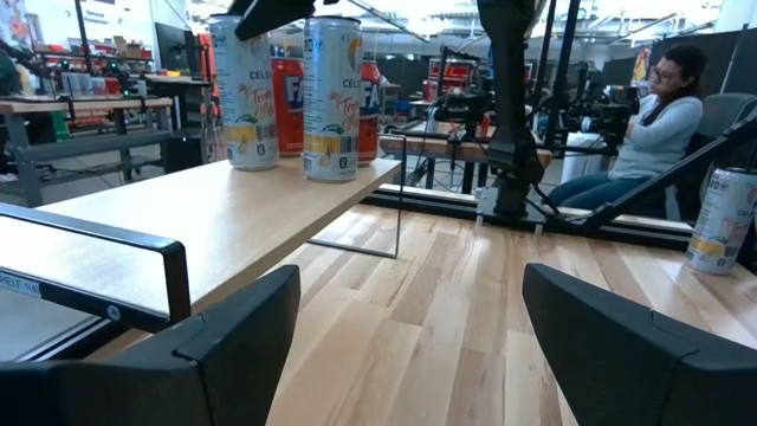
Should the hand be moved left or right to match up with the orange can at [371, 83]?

left

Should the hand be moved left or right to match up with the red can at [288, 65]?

left

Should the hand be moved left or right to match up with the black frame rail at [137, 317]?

left

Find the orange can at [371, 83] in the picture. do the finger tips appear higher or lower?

lower

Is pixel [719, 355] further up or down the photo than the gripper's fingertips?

down

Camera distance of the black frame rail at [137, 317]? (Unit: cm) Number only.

17

